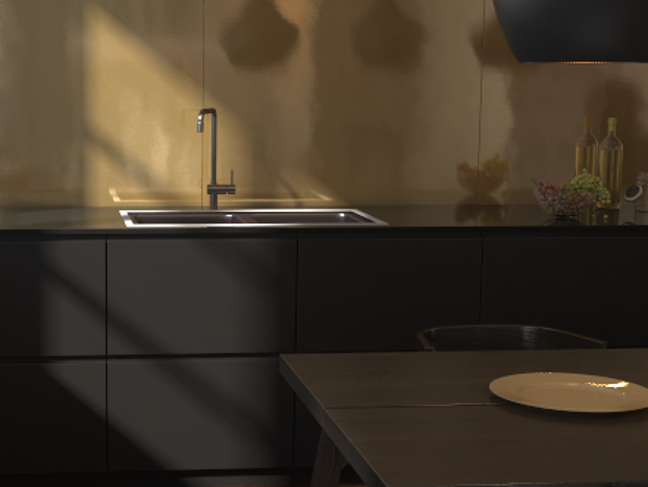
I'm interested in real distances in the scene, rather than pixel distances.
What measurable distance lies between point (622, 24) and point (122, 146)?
8.36 ft

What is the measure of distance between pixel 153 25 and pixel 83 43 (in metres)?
0.27

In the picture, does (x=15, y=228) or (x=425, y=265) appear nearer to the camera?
(x=15, y=228)

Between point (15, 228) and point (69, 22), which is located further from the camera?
point (69, 22)

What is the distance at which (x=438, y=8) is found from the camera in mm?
5013

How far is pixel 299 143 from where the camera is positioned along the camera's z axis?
497cm

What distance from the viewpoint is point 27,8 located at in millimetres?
4694

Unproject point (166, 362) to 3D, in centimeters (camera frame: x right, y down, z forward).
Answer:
(-52, 39, 426)

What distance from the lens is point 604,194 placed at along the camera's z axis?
4686 millimetres

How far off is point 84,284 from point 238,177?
0.97 metres

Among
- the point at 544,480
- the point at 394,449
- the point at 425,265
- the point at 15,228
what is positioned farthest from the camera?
the point at 425,265

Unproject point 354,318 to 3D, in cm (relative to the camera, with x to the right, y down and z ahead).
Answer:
(10, 25, 437)

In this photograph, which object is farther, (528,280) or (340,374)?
(528,280)

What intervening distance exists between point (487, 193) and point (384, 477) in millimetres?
2934

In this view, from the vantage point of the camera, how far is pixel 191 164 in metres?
4.90

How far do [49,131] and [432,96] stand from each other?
4.81 feet

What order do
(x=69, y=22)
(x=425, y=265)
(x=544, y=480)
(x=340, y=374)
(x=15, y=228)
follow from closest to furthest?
1. (x=544, y=480)
2. (x=340, y=374)
3. (x=15, y=228)
4. (x=425, y=265)
5. (x=69, y=22)

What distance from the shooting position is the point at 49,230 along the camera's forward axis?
4117 mm

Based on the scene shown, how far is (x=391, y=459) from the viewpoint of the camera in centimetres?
243

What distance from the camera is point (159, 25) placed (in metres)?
4.80

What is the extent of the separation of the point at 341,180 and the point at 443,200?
409 millimetres

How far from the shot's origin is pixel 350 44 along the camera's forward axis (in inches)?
195

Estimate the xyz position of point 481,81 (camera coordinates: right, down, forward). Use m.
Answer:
(0.59, -0.62, 5.08)
